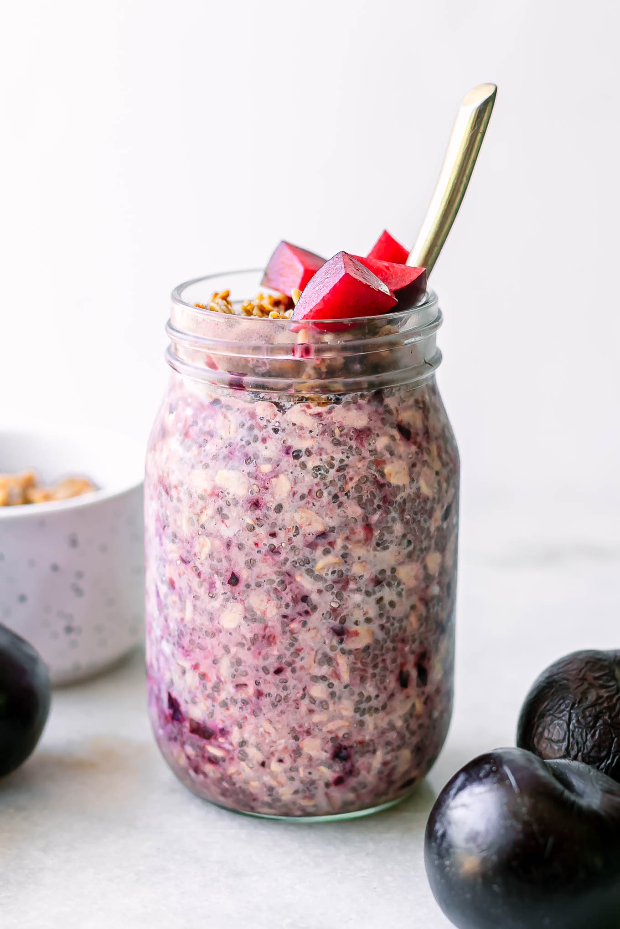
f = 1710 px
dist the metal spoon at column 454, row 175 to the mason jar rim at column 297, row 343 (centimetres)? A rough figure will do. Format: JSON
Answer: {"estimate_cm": 6}
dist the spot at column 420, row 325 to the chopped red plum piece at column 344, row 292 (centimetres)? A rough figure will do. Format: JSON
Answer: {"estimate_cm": 3}
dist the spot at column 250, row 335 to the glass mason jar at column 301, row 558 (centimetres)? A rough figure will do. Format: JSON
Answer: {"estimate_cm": 6}
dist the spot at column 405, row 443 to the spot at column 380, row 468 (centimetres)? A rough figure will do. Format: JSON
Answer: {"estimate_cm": 1}
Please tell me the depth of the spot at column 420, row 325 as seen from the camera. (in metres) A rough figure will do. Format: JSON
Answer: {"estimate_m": 0.43}
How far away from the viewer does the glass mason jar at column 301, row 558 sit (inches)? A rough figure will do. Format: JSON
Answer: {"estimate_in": 17}
